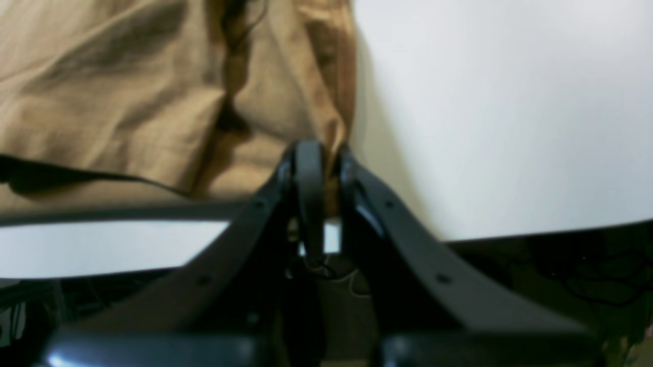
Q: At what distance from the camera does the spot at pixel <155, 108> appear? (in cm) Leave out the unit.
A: 13.6
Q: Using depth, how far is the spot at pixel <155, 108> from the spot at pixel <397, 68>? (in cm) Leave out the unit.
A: 11.9
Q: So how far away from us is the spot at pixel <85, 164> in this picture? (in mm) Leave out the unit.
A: 132
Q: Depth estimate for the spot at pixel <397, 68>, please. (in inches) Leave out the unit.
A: 5.2
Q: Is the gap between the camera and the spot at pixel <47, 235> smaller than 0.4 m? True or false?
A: true
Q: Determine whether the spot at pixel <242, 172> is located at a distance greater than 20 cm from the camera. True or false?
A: false
